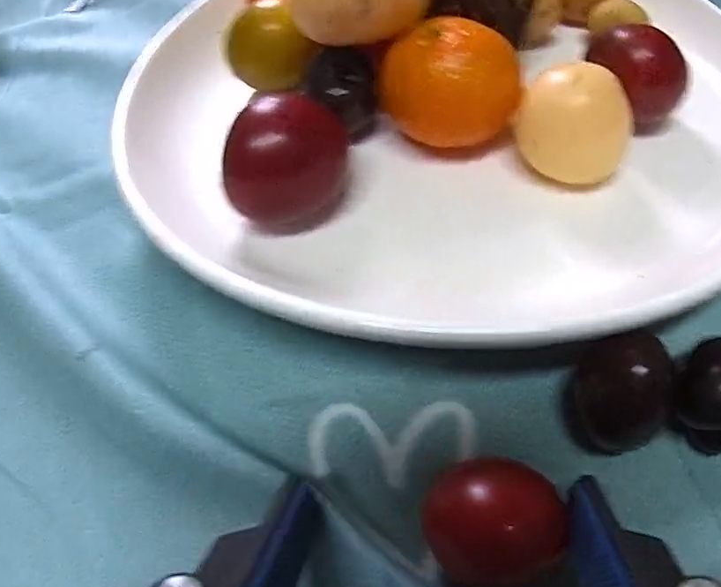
The distance between the lens and pixel <84, 380> is 5.6 inches.
In the real scene, pixel <249, 295> and pixel <35, 90> are separated by 9.6 inches, point to point.
The distance of pixel <290, 281> from pixel <207, 239> is about 1.1 inches.
Of pixel <249, 295> and pixel <290, 281>, the one in front from the camera's view is pixel <249, 295>.
Pixel <207, 239> appears at a camera distance of 5.9 inches.
Pixel <230, 373> has a depth from the camera of 5.7 inches.
